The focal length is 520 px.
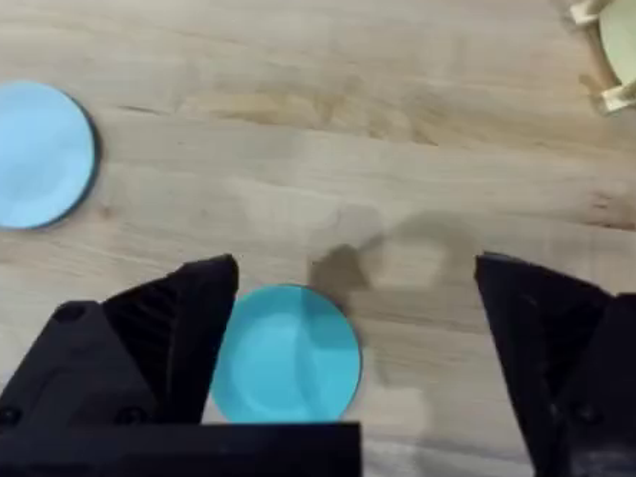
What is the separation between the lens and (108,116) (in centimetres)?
42.3

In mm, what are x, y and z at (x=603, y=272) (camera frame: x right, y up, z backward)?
(210, -25, -373)

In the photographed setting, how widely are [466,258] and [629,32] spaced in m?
0.194

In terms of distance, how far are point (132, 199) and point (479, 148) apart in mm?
270

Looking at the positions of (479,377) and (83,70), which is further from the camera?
(83,70)

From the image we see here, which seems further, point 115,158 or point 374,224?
point 115,158

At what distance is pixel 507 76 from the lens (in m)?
0.387

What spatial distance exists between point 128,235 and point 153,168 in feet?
0.184

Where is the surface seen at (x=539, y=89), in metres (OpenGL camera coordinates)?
(0.167, 0.113, -0.384)

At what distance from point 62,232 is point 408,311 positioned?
0.906ft

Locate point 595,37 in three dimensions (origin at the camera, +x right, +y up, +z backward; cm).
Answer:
(21.0, 15.2, -38.1)

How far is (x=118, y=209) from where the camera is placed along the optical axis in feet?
1.376

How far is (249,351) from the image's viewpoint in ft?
1.305

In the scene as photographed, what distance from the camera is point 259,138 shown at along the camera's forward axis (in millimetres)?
408

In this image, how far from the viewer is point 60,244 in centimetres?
42.4

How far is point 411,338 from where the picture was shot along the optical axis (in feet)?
1.274

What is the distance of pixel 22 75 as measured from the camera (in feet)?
1.423

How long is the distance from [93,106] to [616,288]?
1.390 ft

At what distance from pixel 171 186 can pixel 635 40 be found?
352 millimetres

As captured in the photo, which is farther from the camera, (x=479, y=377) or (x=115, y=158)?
(x=115, y=158)

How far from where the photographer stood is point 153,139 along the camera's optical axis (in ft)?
1.371
